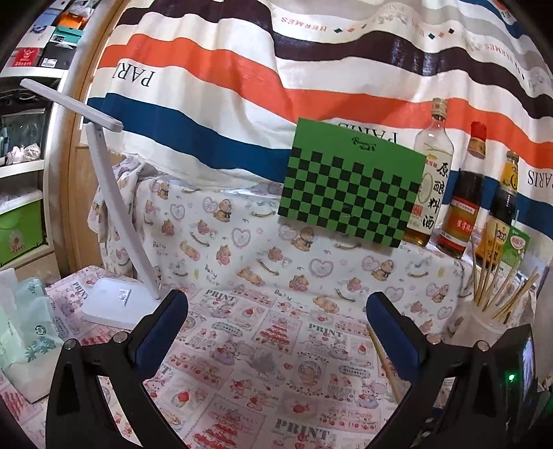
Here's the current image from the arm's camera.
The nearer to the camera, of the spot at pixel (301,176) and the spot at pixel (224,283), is the spot at pixel (301,176).
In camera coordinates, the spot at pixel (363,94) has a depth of 271 millimetres.
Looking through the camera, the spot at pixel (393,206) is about 237 millimetres away.
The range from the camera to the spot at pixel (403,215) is 236 millimetres.
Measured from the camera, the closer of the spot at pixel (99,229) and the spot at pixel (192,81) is the spot at pixel (192,81).
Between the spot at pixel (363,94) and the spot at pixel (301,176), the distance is 191 millimetres.
